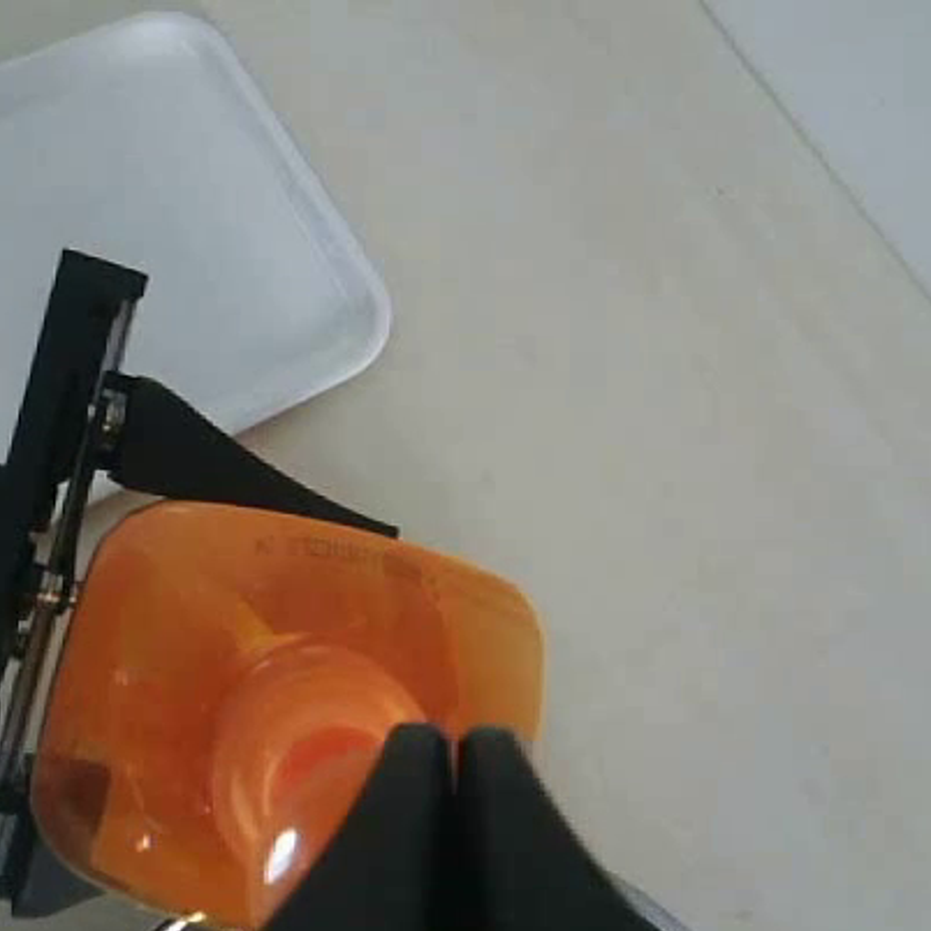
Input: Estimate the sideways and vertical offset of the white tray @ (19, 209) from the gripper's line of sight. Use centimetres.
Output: 16.5 to the left; 2.6 up
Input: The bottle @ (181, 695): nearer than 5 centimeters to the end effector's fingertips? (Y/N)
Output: N
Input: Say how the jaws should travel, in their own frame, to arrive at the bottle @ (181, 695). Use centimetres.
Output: 4.9 to the left; 3.2 down; 8.2 forward
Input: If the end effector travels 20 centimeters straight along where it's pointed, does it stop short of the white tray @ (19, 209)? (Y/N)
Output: Y
